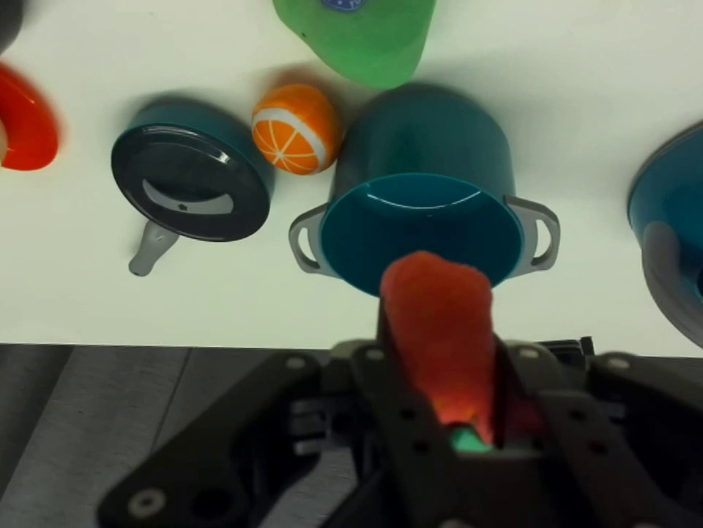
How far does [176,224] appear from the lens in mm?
394

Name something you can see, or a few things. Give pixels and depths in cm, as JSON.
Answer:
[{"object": "teal pot", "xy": [425, 142], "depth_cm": 28.3}, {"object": "tomato toy", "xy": [436, 322], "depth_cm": 13.9}]

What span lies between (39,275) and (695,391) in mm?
592

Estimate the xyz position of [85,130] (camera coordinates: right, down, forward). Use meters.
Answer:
(-0.192, -0.096, 0.377)

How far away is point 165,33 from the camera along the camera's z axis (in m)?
0.31

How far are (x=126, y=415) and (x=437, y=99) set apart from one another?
2.586ft

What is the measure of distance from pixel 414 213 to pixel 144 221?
23.6 cm

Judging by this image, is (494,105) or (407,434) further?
(494,105)

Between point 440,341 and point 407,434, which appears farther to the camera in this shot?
point 440,341

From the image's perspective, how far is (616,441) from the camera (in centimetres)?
9.3

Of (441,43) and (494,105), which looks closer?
(441,43)

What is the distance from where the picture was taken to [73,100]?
35.4 centimetres

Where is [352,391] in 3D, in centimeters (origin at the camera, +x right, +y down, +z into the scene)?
(0.0, 2.8, 11.7)

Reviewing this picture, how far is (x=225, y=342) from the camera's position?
24.18 inches

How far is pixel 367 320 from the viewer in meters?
0.15

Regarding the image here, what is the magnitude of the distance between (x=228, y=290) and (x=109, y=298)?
0.485ft

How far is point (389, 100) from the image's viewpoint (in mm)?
315

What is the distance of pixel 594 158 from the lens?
343mm
